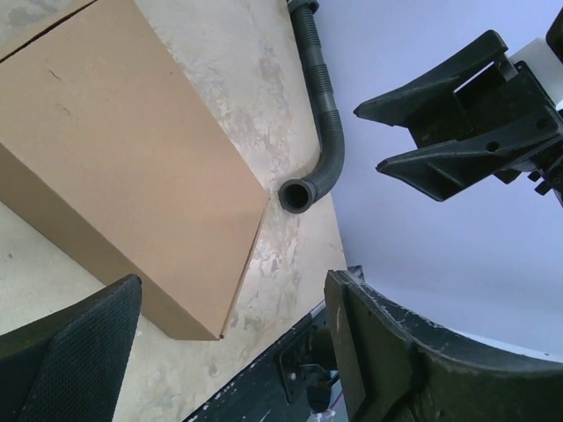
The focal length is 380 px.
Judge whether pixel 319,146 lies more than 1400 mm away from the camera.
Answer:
No.
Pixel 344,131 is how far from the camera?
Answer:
Approx. 823 mm.
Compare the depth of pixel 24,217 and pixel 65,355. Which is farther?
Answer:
Pixel 24,217.
